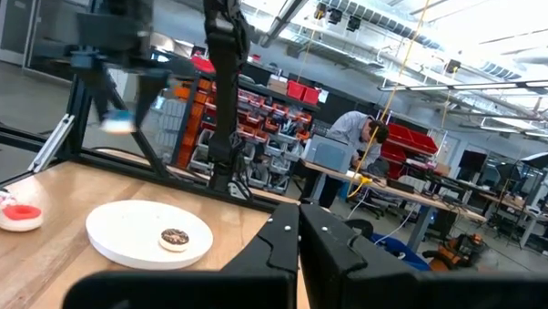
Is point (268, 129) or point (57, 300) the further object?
point (268, 129)

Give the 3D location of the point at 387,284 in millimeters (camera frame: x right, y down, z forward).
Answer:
(17, 19, 43)

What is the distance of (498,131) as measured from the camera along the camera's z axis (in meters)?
4.776

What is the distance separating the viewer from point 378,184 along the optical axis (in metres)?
2.362

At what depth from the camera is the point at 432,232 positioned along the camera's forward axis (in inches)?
134.73

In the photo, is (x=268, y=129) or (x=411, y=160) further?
(x=411, y=160)

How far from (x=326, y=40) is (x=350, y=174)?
9.433ft

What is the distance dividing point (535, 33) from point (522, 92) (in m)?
1.154

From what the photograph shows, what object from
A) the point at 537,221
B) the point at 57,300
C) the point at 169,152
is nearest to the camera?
the point at 57,300

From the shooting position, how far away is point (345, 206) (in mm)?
3283

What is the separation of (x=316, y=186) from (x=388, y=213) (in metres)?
1.741

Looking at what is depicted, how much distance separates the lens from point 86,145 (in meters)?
0.731

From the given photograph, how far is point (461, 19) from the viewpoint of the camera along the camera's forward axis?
366.0cm

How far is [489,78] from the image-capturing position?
13.658 feet

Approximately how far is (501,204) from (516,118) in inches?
55.69

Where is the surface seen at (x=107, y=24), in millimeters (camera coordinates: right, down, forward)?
(-189, -148, 329)

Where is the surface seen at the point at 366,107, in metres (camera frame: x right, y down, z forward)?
(1.482, -0.759, 4.762)

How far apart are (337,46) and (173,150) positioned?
3136 millimetres

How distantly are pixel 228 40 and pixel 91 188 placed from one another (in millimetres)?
394

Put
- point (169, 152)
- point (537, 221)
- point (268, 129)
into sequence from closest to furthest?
point (268, 129) → point (169, 152) → point (537, 221)

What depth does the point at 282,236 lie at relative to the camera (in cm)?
7.4

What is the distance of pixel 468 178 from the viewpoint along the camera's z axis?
12.143 feet

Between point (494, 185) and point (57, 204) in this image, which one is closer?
point (57, 204)
